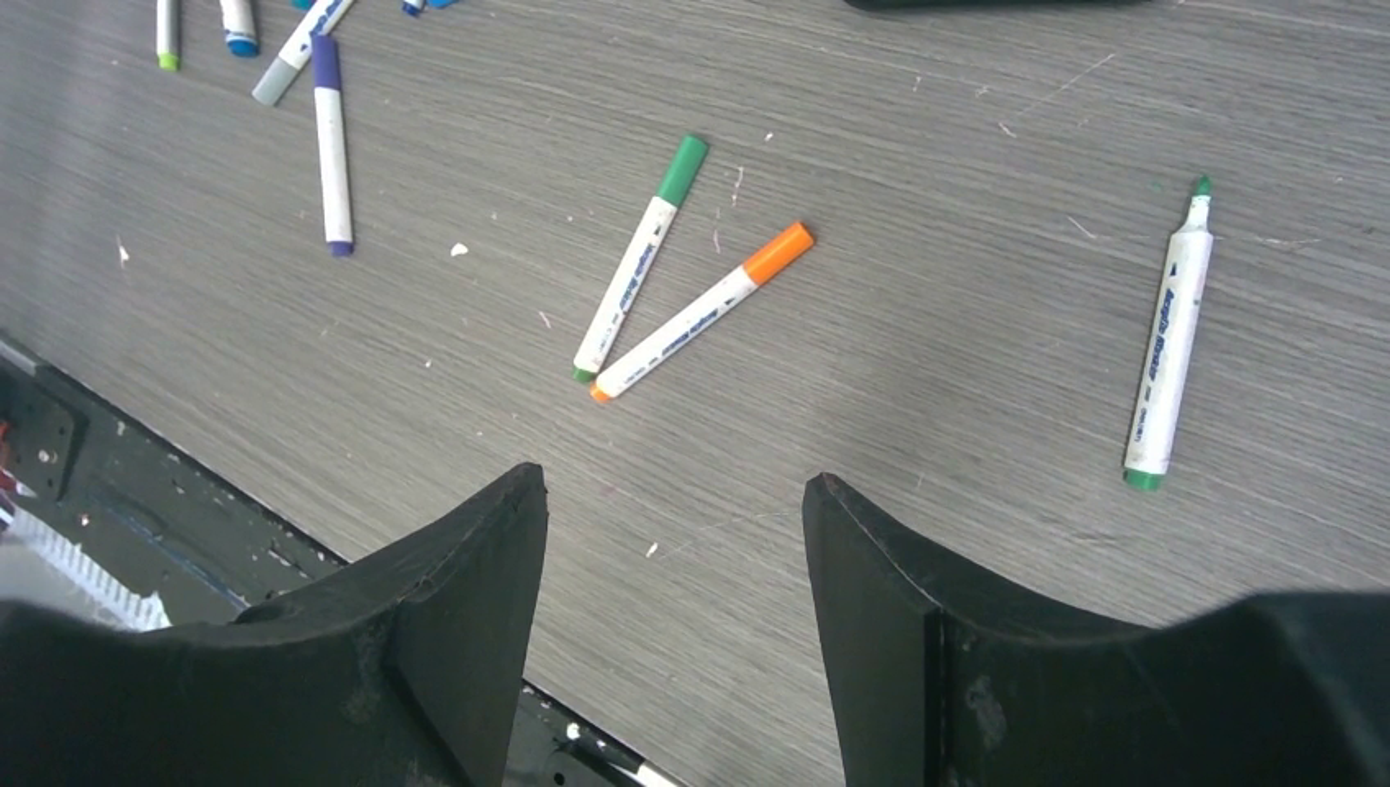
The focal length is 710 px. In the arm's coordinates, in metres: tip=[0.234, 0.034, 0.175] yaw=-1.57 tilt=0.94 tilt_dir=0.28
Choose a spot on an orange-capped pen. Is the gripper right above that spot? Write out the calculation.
Orange-capped pen: pixel (794, 241)
Where the gripper would land: (814, 450)
Error right in the picture ~ -0.005 m
Error up in the picture ~ 0.088 m
Picture right, in the arm's axes = (cos(yaw), sin(yaw)) = (cos(-1.57), sin(-1.57)) = (0.001, -1.000)
Picture up, in the arm's axes = (-sin(yaw), cos(yaw)) = (1.000, 0.001)
Move = error right * picture right + error up * picture up = -0.005 * (0.001, -1.000) + 0.088 * (1.000, 0.001) = (0.088, 0.005) m
Goal = tip + move = (0.234, 0.034) + (0.088, 0.005) = (0.322, 0.039) m
Length of the move = sqrt(0.088**2 + 0.005**2) = 0.088 m
Lined up (within 0.02 m)? 0.088 >= 0.02, so no
